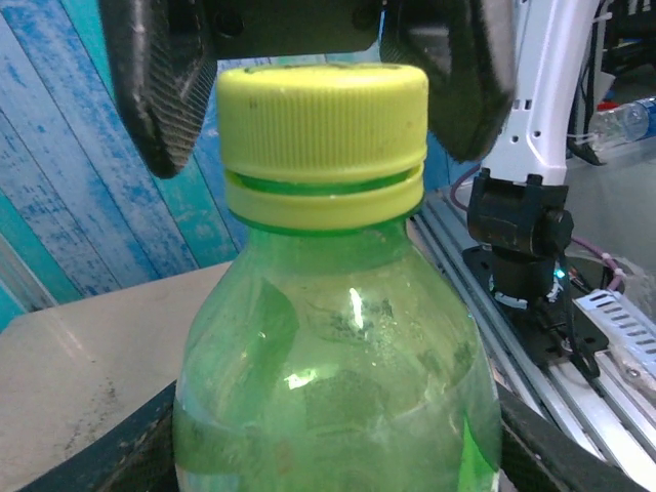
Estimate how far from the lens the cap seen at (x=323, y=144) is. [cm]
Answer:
4.8
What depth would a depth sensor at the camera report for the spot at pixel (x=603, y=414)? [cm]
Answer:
32.2
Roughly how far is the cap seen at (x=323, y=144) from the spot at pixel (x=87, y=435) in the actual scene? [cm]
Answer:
51.7
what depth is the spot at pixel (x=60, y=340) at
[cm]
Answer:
60.2
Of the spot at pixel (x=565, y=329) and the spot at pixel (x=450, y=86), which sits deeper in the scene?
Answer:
spot at pixel (x=565, y=329)
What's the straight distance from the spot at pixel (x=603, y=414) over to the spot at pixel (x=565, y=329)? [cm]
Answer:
8.3
